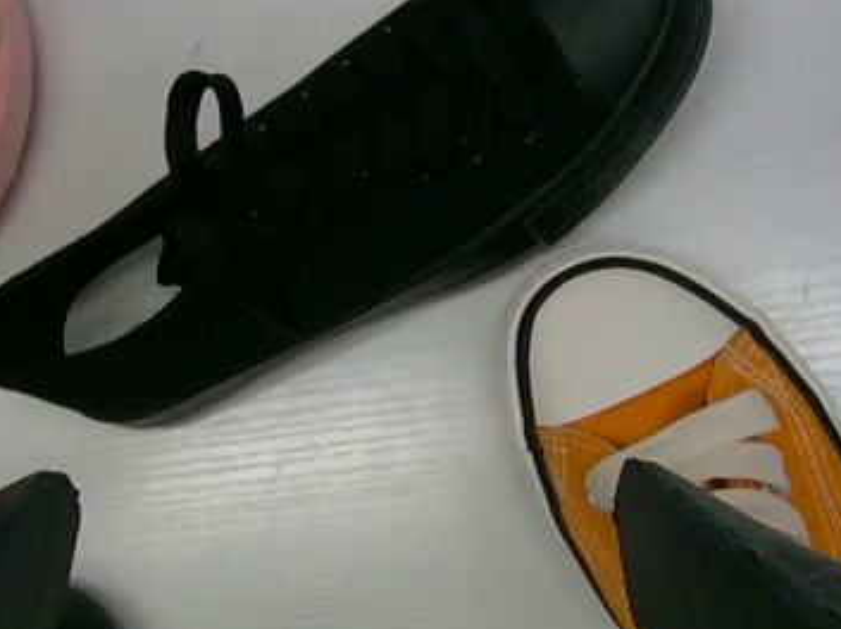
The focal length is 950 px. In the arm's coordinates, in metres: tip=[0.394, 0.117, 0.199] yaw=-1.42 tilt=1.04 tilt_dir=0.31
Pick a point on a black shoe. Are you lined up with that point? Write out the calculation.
Black shoe: pixel (484, 115)
Where the gripper would land, going straight down: (496, 498)
Gap right in the picture ≈ 0.007 m
Gap up in the picture ≈ 0.110 m
Picture right, in the arm's axes = (cos(yaw), sin(yaw)) = (cos(-1.42), sin(-1.42)) = (0.150, -0.989)
Picture up, in the arm's axes = (-sin(yaw), cos(yaw)) = (0.989, 0.150)
Move = gap right × picture right + gap up × picture up = 0.007 × (0.150, -0.989) + 0.110 × (0.989, 0.150) = (0.110, 0.010) m
Goal = tip + move = (0.394, 0.117) + (0.110, 0.010) = (0.504, 0.127) m
Distance to move = √(0.110² + 0.010²) = 0.110 m
Lined up (within 0.02 m)? 0.110 ≥ 0.02, so no
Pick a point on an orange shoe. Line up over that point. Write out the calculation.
Orange shoe: pixel (639, 360)
Where the gripper would land, going straight down: (496, 498)
Gap right in the picture ≈ 0.047 m
Gap up in the picture ≈ 0.037 m
Picture right, in the arm's axes = (cos(yaw), sin(yaw)) = (cos(-1.42), sin(-1.42)) = (0.150, -0.989)
Picture up, in the arm's axes = (-sin(yaw), cos(yaw)) = (0.989, 0.150)
Move = gap right × picture right + gap up × picture up = 0.047 × (0.150, -0.989) + 0.037 × (0.989, 0.150) = (0.044, -0.041) m
Goal = tip + move = (0.394, 0.117) + (0.044, -0.041) = (0.438, 0.076) m
Distance to move = √(0.044² + (-0.041)²) = 0.060 m
Lined up before moving (within 0.02 m)? 0.060 ≥ 0.02, so no
